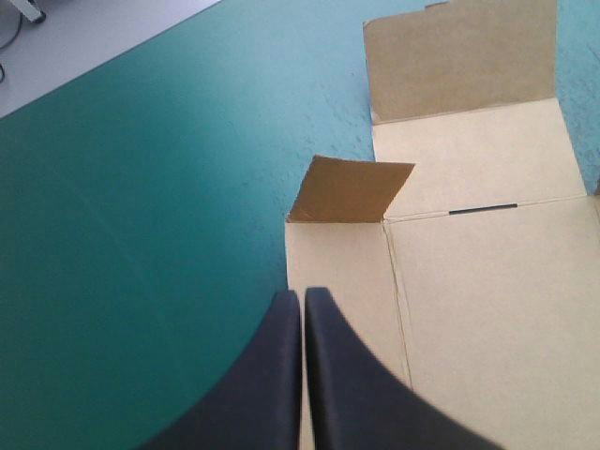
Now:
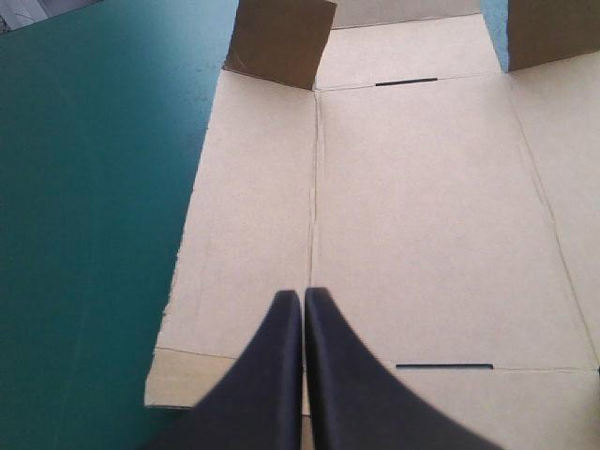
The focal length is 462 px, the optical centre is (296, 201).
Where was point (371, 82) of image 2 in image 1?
[444, 210]
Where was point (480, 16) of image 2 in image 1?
[555, 101]
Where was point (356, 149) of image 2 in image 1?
[441, 306]
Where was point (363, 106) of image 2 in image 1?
[439, 244]
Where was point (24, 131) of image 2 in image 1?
[79, 280]
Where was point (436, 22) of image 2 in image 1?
[506, 114]
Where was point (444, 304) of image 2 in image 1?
out of view
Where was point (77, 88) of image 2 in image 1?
[118, 215]
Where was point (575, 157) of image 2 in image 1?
out of view
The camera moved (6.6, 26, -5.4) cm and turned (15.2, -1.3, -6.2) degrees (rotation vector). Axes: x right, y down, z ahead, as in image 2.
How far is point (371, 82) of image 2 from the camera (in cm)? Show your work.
Match in image 1: (444, 210)
Lens distortion: small
Without the rotation = (444, 210) rotated by (-15.2, 1.3, 6.2) degrees = (454, 354)
Disparity in y = 354 - 82 = 272 px
Pixels from centre = 354 - 201 = 153 px
Depth = (focal length * move down - pixels from centre * move ahead) / disparity = (462 * 26 - 153 * (-5.4)) / 272 = (12012 - (-826.2)) / 272 = 12838.2 / 272 = 47.2 cm
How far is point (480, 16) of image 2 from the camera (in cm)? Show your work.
Match in image 1: (555, 101)
Lens distortion: small
Without the rotation = (555, 101) rotated by (-15.2, 1.3, 6.2) degrees = (568, 253)
Disparity in y = 253 - 16 = 237 px
Pixels from centre = 253 - 201 = 52 px
Depth = (focal length * move down - pixels from centre * move ahead) / disparity = (462 * 26 - 52 * (-5.4)) / 237 = (12012 - (-280.8)) / 237 = 12292.8 / 237 = 51.9 cm
